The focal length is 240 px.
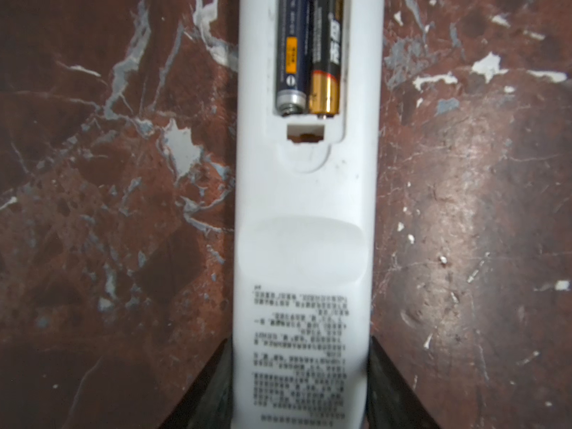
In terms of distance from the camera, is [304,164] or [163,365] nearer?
[304,164]

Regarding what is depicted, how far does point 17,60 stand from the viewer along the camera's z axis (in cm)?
11.1

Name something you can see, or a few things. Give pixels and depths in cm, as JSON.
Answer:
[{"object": "batteries", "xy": [307, 59], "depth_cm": 7.8}, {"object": "remote control", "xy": [304, 207], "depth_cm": 7.7}]

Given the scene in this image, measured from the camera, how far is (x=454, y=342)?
0.300ft

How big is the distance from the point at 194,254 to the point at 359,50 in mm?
93

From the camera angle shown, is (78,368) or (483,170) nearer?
(483,170)

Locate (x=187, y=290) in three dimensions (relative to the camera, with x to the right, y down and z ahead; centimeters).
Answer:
(-4.1, 3.0, 10.5)

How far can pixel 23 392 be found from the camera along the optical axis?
0.116 meters

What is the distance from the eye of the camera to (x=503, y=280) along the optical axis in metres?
0.088

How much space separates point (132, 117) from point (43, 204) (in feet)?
0.176

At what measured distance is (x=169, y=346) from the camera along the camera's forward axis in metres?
0.106

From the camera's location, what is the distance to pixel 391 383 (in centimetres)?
6.5

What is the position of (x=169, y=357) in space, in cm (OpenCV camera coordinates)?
(-4.9, 5.7, 10.7)

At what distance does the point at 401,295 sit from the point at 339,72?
80 mm

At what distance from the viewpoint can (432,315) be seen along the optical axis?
0.092m

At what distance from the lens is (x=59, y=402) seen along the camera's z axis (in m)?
0.114

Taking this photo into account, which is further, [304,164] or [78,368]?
[78,368]

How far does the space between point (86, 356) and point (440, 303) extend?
152 millimetres
